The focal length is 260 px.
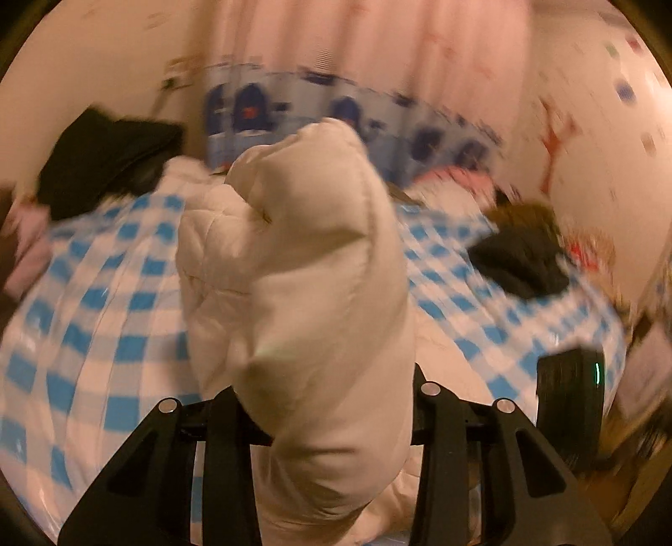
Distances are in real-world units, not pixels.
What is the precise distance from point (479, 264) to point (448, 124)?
33.32 inches

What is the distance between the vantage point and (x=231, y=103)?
766mm

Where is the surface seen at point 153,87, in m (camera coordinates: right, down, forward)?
(-0.771, -0.792, 0.683)

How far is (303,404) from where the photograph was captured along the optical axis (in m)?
0.064

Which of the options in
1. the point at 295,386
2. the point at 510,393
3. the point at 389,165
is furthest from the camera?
the point at 389,165

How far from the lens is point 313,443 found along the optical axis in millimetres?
62

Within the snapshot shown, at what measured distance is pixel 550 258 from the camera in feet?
2.008

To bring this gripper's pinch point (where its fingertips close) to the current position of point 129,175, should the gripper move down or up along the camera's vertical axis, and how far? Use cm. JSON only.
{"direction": "up", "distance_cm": 32.5}

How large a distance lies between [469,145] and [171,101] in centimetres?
153.0

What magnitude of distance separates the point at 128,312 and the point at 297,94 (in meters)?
0.951

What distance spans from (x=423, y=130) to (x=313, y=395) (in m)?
1.309

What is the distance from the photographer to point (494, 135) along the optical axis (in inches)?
47.28

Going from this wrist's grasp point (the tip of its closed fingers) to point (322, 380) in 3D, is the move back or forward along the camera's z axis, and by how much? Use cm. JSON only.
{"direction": "back", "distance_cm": 6.5}

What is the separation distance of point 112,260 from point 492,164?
6.141ft

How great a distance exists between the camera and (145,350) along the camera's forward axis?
0.275 m

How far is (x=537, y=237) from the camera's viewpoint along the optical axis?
653 millimetres

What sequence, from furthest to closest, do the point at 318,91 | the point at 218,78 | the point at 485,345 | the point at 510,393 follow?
the point at 318,91
the point at 218,78
the point at 485,345
the point at 510,393

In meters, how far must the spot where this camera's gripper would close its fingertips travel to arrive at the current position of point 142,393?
0.266

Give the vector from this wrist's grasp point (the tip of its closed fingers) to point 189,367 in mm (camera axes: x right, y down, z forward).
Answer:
(-183, 83, 147)

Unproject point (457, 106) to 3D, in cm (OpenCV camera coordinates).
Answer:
(63.4, -86.4, 102.4)

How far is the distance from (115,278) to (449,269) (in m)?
0.801

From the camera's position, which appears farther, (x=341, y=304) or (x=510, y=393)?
(x=510, y=393)

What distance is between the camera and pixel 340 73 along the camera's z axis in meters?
0.820

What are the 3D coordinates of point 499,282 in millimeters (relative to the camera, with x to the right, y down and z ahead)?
(461, 23, 623)

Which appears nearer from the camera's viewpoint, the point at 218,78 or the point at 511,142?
the point at 218,78

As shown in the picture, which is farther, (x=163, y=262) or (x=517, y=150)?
(x=517, y=150)

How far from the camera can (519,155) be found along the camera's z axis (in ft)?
4.231
